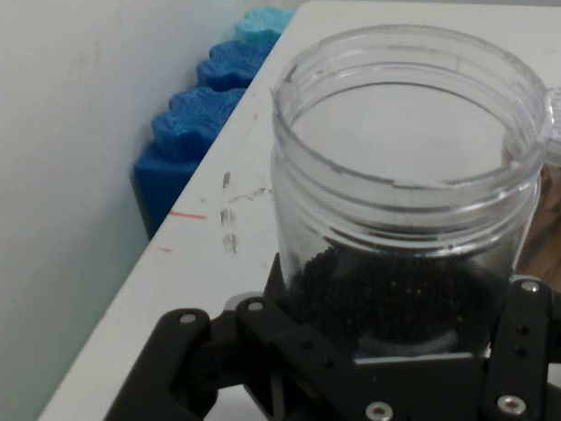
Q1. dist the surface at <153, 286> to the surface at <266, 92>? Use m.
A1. 0.282 m

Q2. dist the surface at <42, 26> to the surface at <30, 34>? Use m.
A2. 0.017 m

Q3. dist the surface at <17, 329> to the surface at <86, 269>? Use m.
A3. 0.106 m

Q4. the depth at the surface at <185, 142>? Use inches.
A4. 25.0 in

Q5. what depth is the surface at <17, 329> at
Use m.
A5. 0.497 m

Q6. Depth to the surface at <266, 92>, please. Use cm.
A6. 59.4 cm

